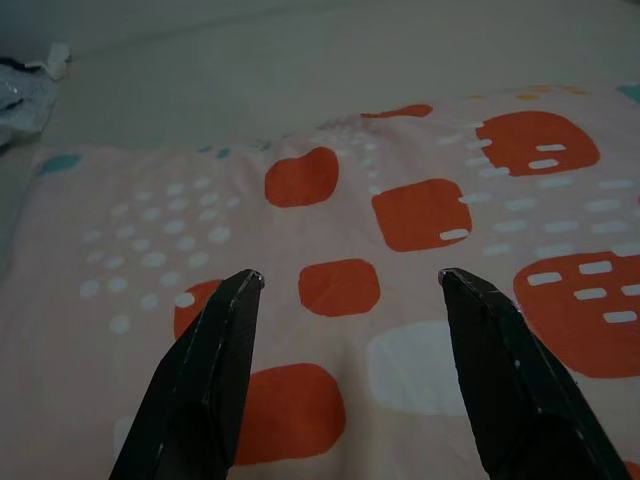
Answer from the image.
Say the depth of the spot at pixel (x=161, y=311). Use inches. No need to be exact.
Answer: Around 10 inches
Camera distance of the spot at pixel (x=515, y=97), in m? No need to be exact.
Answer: Around 0.32 metres
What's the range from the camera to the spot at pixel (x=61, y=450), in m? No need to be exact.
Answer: Around 0.23 metres
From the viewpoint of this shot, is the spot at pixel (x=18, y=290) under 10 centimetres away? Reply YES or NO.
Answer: NO
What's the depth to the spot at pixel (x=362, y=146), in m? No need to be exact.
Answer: Around 0.32 metres
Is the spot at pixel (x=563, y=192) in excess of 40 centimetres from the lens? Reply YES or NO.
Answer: NO
